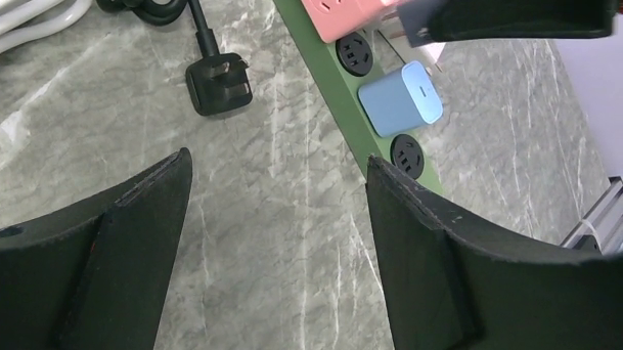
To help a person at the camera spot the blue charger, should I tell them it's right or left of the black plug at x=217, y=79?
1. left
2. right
2. right
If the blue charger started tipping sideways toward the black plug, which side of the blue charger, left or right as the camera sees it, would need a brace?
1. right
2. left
2. left
